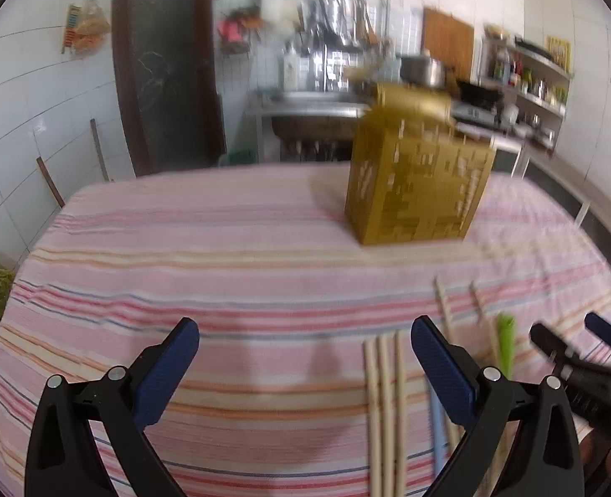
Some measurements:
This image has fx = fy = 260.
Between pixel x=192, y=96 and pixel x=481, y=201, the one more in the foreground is pixel x=481, y=201.
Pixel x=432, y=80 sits 36.6 inches from the camera.
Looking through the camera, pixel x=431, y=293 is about 9.0 inches away.
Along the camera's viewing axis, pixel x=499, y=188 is 16.2 inches out.
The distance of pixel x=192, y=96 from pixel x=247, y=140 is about 17.3 inches.
